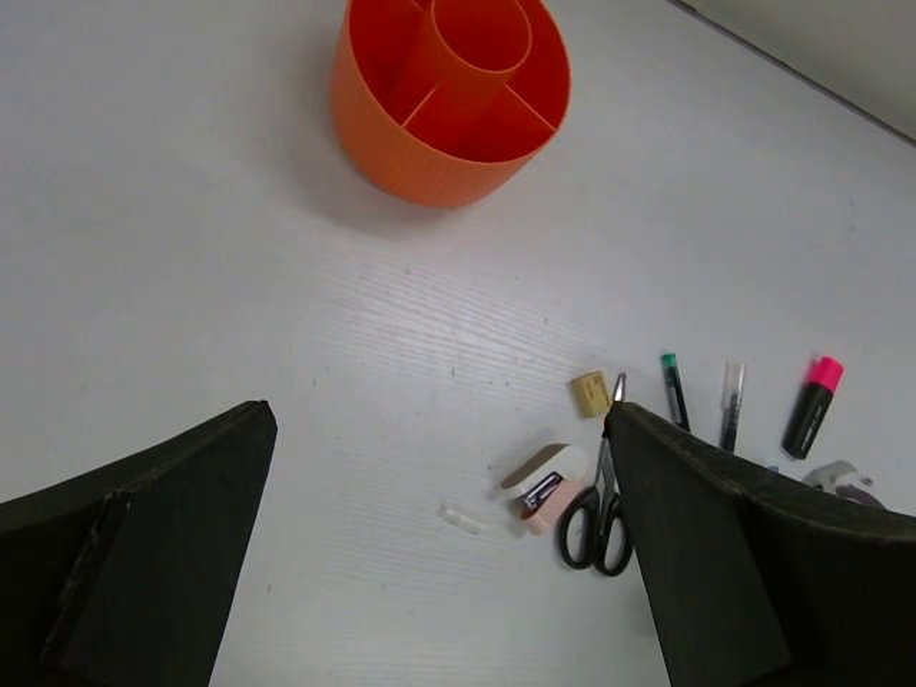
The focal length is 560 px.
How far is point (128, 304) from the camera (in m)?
0.333
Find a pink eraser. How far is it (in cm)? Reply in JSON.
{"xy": [550, 510], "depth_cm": 39.1}
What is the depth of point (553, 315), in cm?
44.2
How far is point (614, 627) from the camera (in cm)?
42.0
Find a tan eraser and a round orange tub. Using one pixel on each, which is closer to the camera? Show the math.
Tan eraser: at (590, 392), depth ~ 43.1 cm
Round orange tub: at (451, 92), depth ~ 32.8 cm
Compare the depths: 32.8 < 43.1
Closer to the camera: round orange tub
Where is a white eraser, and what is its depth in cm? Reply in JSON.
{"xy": [544, 470], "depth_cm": 39.0}
